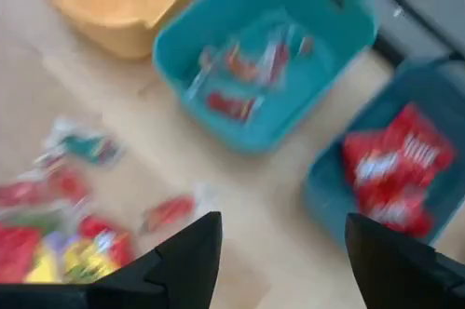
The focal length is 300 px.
1. Would the gripper have to move left or right to meet the smooth teal plastic bin at column 336, row 21? Use a full sentence.
Relative to the gripper, the smooth teal plastic bin at column 336, row 21 is on the right.
2. Point the gripper at the darker teal bin at column 421, row 85: going by the camera picture, up or down? Use a full sentence.
In my own camera frame, to point at the darker teal bin at column 421, row 85 I have to go up.
3. How much lateral travel brings the tool tip in line with the darker teal bin at column 421, row 85? Use a full sentence.
Relative to the jaws, the side-to-side position of the darker teal bin at column 421, row 85 is 168 mm right.
